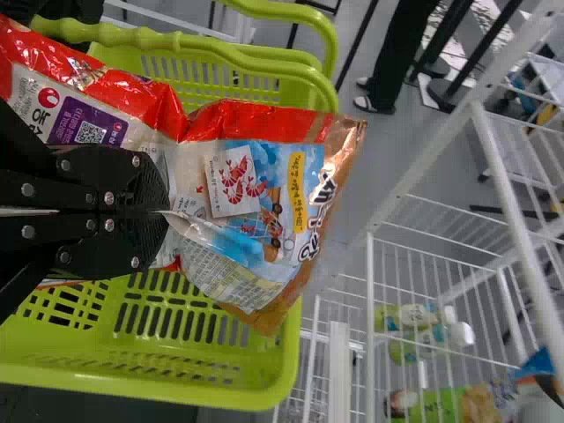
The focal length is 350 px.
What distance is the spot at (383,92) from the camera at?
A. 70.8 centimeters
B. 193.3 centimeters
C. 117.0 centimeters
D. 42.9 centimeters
B.
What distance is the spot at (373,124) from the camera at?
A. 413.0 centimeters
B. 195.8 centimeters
B.
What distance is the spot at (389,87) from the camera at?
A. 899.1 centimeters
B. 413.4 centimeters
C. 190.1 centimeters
C.
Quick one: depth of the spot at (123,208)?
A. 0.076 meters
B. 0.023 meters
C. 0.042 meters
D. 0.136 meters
D.
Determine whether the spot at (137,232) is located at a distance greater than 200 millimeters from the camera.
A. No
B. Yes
A.
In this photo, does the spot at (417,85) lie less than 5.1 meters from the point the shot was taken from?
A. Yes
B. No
A.
